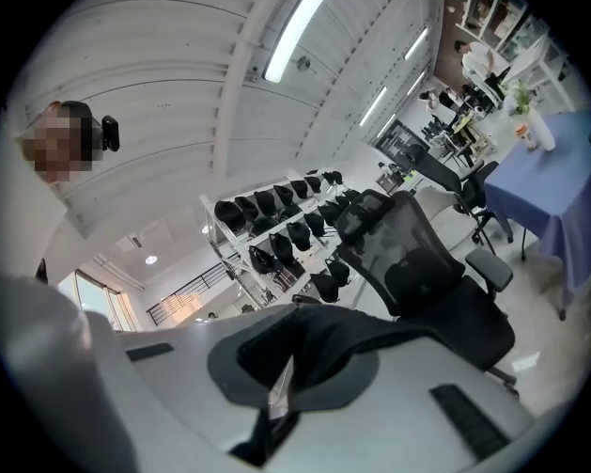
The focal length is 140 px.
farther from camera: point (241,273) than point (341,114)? no
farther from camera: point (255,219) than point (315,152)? no
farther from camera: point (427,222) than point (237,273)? no
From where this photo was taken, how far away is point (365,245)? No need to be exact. ~0.8 m
